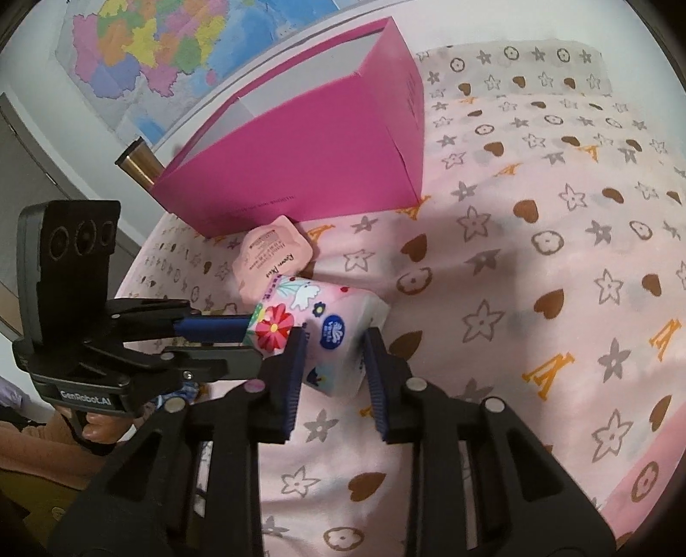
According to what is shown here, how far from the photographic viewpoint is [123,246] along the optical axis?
1.13m

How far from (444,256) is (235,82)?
18.67 inches

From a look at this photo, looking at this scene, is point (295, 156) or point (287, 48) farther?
point (287, 48)

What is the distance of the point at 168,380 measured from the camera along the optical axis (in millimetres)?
99

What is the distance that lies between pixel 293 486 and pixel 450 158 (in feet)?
0.85

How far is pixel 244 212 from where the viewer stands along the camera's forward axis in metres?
0.25

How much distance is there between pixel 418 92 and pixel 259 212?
21.6 cm

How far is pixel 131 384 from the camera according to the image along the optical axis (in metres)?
0.08

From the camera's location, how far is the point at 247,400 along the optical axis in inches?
2.80

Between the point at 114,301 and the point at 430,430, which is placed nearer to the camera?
the point at 430,430

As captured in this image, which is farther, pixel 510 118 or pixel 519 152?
pixel 510 118

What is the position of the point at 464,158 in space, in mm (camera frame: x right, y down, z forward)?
(101, -98, 186)

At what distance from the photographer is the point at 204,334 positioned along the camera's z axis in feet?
0.51

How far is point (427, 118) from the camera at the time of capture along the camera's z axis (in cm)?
24.1

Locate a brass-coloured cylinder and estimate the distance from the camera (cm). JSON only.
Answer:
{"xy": [136, 164], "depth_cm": 40.1}

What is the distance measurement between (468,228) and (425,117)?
6.80 inches

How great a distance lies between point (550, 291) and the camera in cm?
10.6

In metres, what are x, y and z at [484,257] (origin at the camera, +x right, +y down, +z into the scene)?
(0.081, -0.011, 0.136)
